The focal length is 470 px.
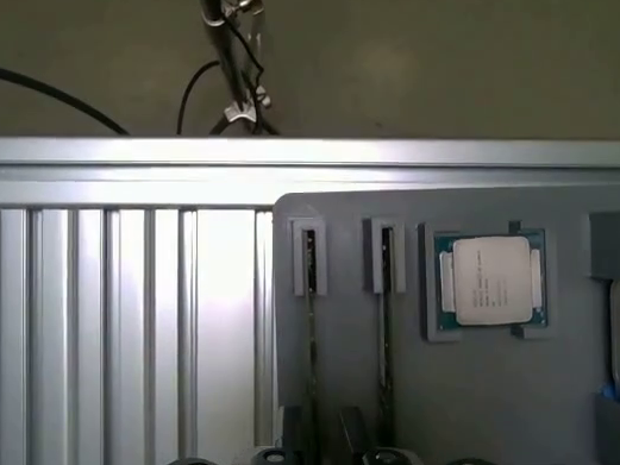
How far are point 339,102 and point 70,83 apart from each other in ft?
2.08

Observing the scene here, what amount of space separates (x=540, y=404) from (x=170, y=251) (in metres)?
0.21

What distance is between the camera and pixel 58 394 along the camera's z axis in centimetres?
23.1

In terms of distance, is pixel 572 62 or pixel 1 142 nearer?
pixel 1 142

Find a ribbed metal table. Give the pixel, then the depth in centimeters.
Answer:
(118,325), 23.6 centimeters

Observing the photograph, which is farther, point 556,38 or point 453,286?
point 556,38

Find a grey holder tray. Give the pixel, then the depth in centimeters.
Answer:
[464,407], 23.9 centimeters

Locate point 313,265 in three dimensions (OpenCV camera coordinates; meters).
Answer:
(0.001, 0.015, 0.216)

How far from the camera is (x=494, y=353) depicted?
24.1 centimetres

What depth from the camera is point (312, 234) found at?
21.7 cm

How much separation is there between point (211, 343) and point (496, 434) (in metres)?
0.15

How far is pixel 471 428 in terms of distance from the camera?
239 millimetres

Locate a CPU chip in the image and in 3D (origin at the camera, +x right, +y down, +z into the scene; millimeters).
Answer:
[493,278], at (88, 22, 228)

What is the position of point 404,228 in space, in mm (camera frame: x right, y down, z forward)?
(47, -2, 237)

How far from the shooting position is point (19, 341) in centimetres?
23.0

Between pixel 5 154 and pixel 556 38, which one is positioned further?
pixel 556 38

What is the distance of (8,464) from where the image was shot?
22.7 centimetres

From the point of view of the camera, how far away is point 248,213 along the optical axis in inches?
9.62

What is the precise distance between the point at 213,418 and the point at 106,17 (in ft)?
3.72

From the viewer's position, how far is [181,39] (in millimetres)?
1099
